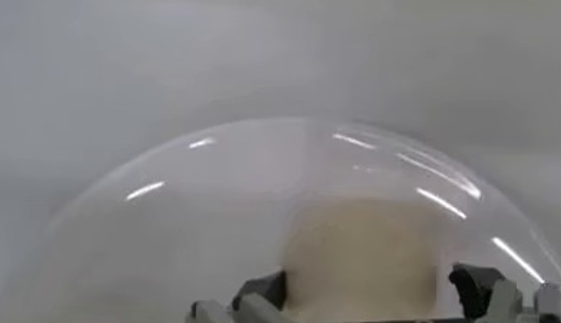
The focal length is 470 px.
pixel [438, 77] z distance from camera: 0.265 m
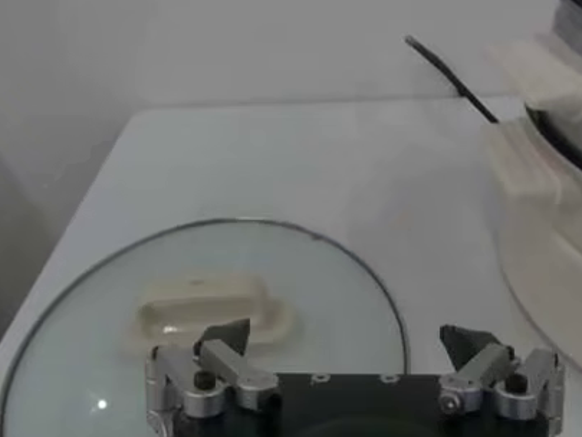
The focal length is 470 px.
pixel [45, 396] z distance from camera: 0.319 m
